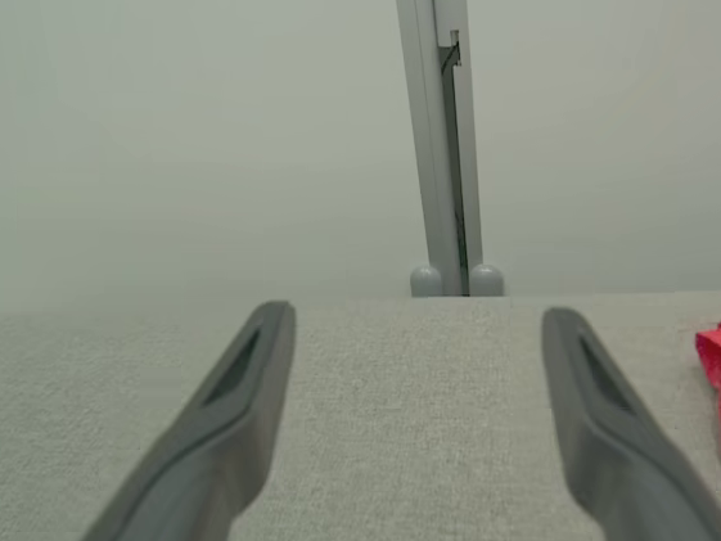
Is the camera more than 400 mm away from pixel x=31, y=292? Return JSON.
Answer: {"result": true}
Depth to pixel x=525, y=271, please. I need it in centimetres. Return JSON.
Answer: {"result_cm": 69.9}
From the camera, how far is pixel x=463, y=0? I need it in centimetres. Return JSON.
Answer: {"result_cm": 58.8}
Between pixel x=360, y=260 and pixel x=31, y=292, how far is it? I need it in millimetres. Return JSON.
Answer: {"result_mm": 480}
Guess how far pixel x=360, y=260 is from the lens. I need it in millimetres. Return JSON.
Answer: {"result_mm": 748}
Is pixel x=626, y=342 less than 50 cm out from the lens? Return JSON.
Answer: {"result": true}
